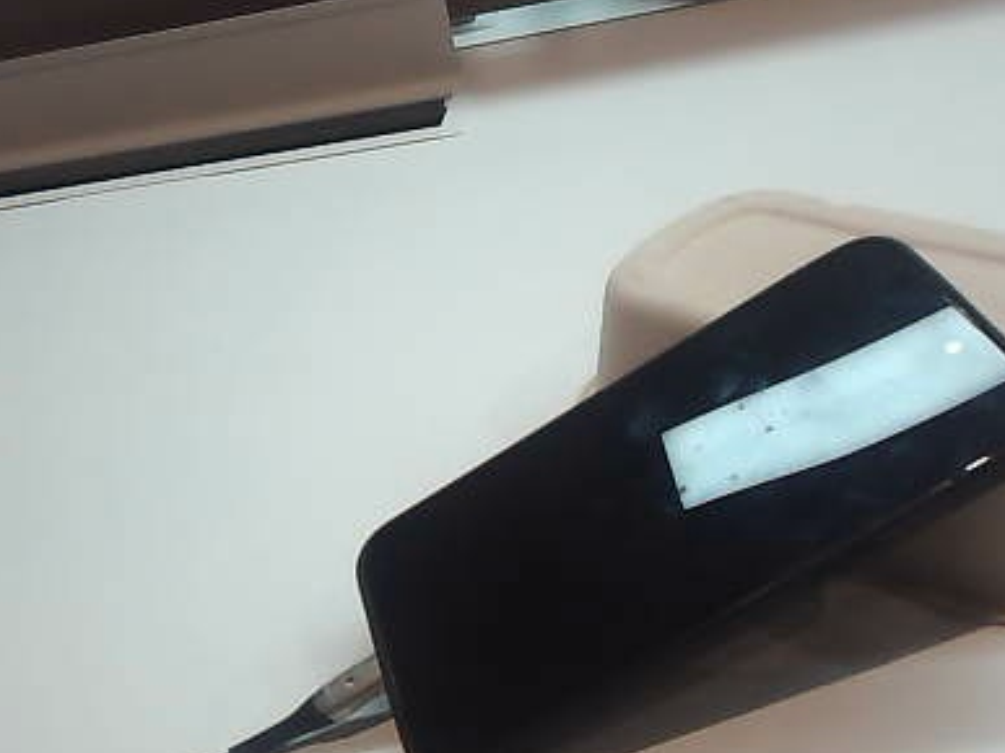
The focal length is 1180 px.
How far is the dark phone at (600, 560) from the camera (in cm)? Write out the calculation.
Real span ~ 16.0 cm
Opposite edges: (390, 692), (985, 320)
Apparent span = sqrt((985 - 390)**2 + (692 - 320)**2) = 702 px
Distance = focal length * real span / apparent span = 1180 * 16.0 / 702 = 26.9 cm
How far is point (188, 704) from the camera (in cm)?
31.0
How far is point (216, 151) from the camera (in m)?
0.688
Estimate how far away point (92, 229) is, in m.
0.621
